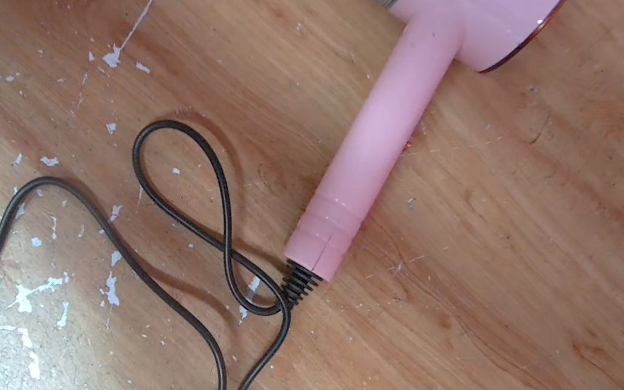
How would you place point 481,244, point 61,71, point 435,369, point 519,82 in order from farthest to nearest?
point 519,82 → point 481,244 → point 435,369 → point 61,71

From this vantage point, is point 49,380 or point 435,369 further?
point 435,369

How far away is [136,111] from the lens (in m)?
0.26

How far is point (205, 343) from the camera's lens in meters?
0.25

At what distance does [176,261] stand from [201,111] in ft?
0.31

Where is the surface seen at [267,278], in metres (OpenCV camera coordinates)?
(-0.028, 0.048, 0.245)

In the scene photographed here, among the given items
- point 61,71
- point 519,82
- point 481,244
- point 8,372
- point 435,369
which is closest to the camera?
point 8,372

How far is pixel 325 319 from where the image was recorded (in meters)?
0.28

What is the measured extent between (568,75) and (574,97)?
0.02 meters

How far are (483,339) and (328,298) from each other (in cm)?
11.1

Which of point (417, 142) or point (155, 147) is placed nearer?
point (155, 147)

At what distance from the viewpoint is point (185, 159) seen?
26.3 cm

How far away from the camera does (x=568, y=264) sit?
33.5 centimetres

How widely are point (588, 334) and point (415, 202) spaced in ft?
0.49

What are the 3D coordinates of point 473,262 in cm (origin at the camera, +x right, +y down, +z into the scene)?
(10.6, 4.6, 31.4)

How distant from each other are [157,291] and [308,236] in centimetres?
9.9

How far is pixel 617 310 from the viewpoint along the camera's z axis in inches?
13.46

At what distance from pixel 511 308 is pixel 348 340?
0.388ft

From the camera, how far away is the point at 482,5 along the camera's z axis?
0.27 meters

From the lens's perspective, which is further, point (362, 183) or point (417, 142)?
point (417, 142)

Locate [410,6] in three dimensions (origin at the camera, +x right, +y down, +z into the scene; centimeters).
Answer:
(5.5, -10.5, 28.3)

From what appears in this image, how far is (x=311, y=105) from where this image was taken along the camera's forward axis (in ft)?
0.97

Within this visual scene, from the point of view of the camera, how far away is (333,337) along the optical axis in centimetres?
27.6
